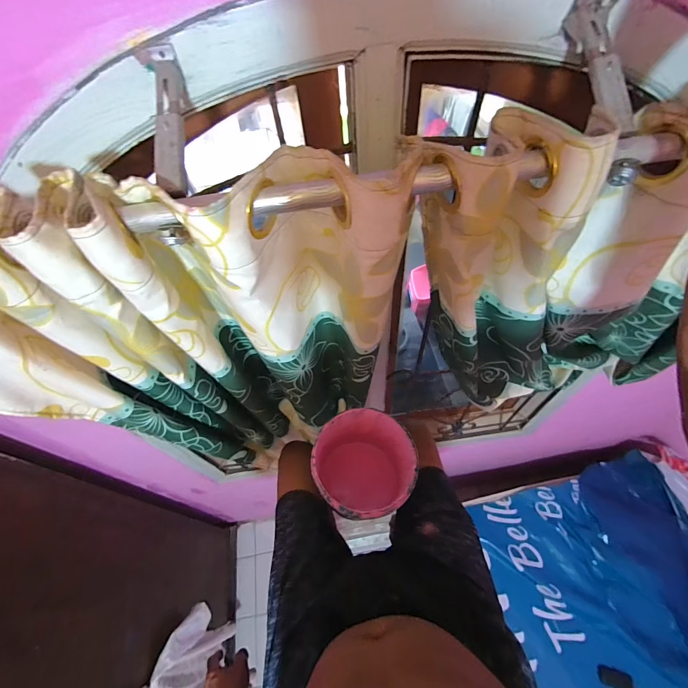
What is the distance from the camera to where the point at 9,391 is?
1.191ft

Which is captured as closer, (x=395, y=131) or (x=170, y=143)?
(x=170, y=143)

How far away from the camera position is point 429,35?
0.324 meters

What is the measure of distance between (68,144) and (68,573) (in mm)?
1138

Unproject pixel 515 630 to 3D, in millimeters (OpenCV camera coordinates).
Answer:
(688, 1148, 1343)

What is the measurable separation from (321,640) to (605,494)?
5.378 ft

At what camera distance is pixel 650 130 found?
31.0cm

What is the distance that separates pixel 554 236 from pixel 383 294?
17.4cm

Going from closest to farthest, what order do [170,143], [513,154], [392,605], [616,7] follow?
[513,154]
[170,143]
[616,7]
[392,605]

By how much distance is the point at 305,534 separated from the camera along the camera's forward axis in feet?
1.754

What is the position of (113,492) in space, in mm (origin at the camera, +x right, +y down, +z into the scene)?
(-783, 504, 1140)

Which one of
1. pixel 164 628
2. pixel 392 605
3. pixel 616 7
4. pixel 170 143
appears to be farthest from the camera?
pixel 164 628

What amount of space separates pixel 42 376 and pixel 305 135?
19.77 inches

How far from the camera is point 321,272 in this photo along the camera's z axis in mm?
434

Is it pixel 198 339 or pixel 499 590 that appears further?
pixel 499 590

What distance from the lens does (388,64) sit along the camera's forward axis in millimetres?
335

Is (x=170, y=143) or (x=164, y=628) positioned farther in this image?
(x=164, y=628)

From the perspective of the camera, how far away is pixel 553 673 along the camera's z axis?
50.08 inches

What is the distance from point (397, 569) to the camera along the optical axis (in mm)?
464

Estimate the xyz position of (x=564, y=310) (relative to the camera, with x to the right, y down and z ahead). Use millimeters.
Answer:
(305, -46, 463)

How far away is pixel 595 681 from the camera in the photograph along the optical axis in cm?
125.5

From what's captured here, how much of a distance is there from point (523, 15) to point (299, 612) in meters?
0.745

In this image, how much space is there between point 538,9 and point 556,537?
182.3 centimetres
